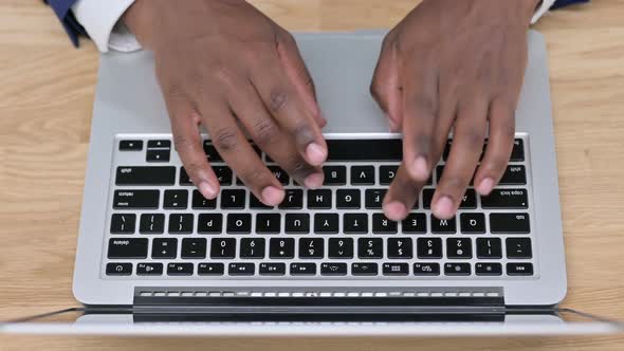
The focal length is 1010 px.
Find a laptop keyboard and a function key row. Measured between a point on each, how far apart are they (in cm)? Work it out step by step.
Laptop keyboard: at (309, 221), depth ≈ 65.1 cm
Function key row: at (318, 269), depth ≈ 64.2 cm
Gap across the image ≈ 3.0 cm
Depth gap = 65.1 - 64.2 = 0.9 cm
Straight-line distance = √(gap across the image² + depth gap²) = √(3.0² + 0.9²) = 3.1 cm
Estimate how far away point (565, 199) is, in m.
0.670
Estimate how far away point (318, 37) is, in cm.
71.1
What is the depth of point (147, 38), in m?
0.699
